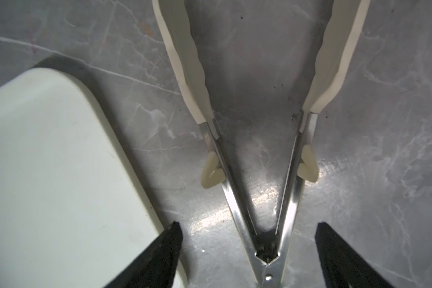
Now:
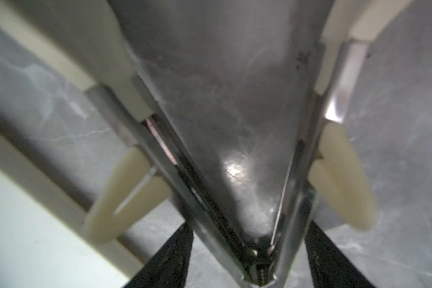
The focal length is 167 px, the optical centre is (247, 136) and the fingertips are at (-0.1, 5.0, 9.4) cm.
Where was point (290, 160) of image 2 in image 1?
[288, 171]
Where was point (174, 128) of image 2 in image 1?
[224, 147]
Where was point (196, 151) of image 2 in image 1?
[233, 162]
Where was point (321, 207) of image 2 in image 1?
[308, 206]
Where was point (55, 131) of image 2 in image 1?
[152, 145]
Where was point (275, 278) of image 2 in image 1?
[278, 255]
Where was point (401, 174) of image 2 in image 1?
[355, 184]
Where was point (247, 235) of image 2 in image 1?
[258, 229]
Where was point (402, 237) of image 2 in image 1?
[366, 235]
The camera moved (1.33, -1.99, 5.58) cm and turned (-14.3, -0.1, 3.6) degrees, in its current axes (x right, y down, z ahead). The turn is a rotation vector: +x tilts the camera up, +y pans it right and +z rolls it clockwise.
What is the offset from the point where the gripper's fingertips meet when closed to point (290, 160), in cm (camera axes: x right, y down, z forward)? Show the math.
Same point in image 1: (288, 171)
Lens distortion: small
Corrected for the turn = (288, 171) rotated by (14.3, 0.1, -3.6) degrees = (288, 126)
Parallax in y = 126 - 160 = -34 px
Pixels from centre = 126 - 136 = -10 px
Depth = (focal length × move down - pixels from centre × move ahead) / parallax = (167 × (-1.99) - (-10) × 5.58) / (-34) = (-332.33 - (-55.8)) / (-34) = -276.53 / (-34) = 8.1 cm
Right of the camera = (x - centre x) × depth / focal length = (290 - 247) × 8.1 / 167 = 2.1 cm
Down from the camera = (y - centre y) × depth / focal length = (160 - 136) × 8.1 / 167 = 1.2 cm
From the fingertips = (right, down, depth) - fingertips = (2.1, 1.2, 8.1) - (-0.1, 5.0, 9.4) = (2.2, -3.8, -1.3) cm
Between the fingers? no
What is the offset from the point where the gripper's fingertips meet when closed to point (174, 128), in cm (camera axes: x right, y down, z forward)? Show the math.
Same point in image 1: (224, 147)
Lens distortion: small
Corrected for the turn = (224, 147) rotated by (14.3, 0.1, -3.6) degrees = (223, 106)
Parallax in x = 223 - 174 = 49 px
Pixels from centre = 223 - 247 = -24 px
Depth = (focal length × move right - pixels from centre × move ahead) / parallax = (167 × 1.33 - (-24) × 5.58) / 49 = (222.11 - (-133.92)) / 49 = 356.03 / 49 = 7.3 cm
Right of the camera = (x - centre x) × depth / focal length = (174 - 247) × 7.3 / 167 = -3.2 cm
Down from the camera = (y - centre y) × depth / focal length = (128 - 136) × 7.3 / 167 = -0.3 cm
From the fingertips = (right, down, depth) - fingertips = (-3.2, -0.3, 7.3) - (-0.1, 5.0, 9.4) = (-3.1, -5.3, -2.1) cm
Between the fingers? no
